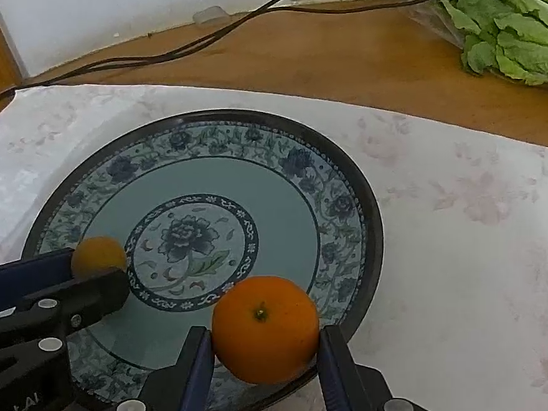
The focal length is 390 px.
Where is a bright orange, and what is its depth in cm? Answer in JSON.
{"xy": [266, 329], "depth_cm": 10.8}
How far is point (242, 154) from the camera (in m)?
0.21
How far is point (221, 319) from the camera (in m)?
0.12
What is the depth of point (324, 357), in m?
0.11
